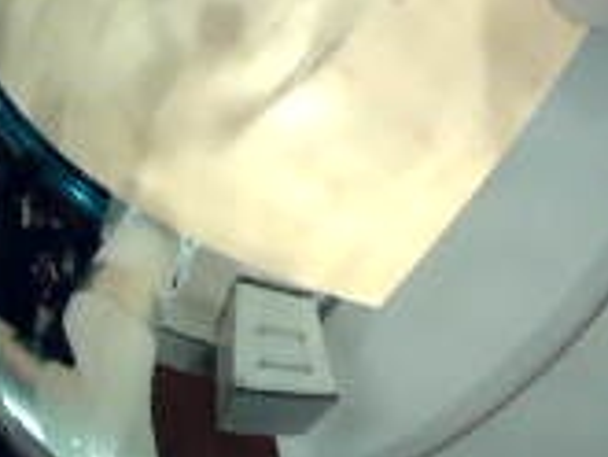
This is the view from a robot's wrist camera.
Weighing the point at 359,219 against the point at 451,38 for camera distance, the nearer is the point at 451,38.
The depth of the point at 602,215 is 16.7 inches.
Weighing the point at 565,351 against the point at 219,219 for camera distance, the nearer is the point at 219,219.
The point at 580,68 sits 18.9 inches from the camera.
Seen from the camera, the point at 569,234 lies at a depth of 19.8 inches.
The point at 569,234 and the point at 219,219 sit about 30.6 inches from each other.
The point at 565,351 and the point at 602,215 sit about 14.2 inches from each other.
